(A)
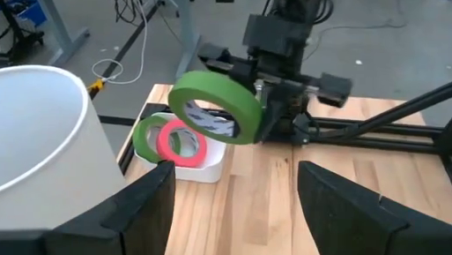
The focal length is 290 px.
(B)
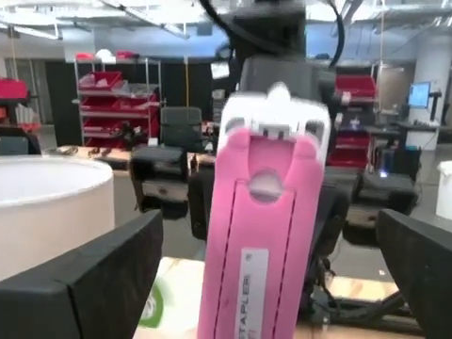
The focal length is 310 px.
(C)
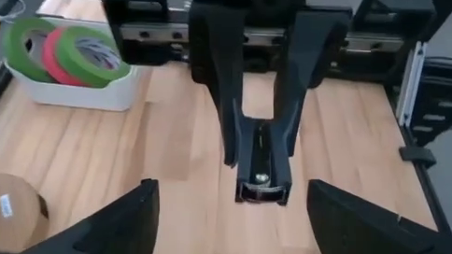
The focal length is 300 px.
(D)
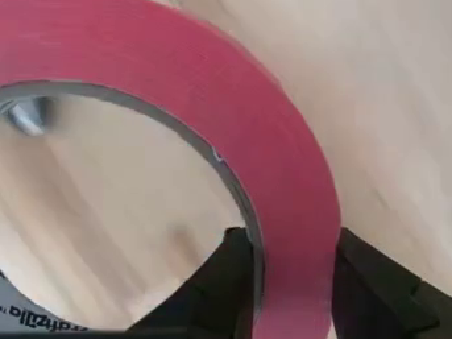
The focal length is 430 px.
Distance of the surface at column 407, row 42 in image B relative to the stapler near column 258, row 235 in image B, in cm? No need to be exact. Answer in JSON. {"estimate_cm": 573}
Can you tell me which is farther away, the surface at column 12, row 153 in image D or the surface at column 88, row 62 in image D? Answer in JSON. {"estimate": "surface at column 12, row 153 in image D"}
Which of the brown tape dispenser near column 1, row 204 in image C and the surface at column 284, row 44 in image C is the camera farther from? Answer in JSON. {"estimate": "brown tape dispenser near column 1, row 204 in image C"}
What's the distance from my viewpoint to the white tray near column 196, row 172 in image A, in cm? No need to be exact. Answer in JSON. {"estimate_cm": 62}
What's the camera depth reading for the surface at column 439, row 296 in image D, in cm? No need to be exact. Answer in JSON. {"estimate_cm": 7}
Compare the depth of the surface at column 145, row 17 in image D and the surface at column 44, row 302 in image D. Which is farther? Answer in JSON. {"estimate": "surface at column 44, row 302 in image D"}
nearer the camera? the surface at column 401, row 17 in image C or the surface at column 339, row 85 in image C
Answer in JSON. {"estimate": "surface at column 401, row 17 in image C"}
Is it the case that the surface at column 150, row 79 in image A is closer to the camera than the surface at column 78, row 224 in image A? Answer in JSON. {"estimate": false}
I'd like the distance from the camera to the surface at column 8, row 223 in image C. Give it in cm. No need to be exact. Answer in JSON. {"estimate_cm": 35}
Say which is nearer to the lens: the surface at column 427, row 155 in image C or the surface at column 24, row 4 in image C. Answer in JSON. {"estimate": "surface at column 427, row 155 in image C"}
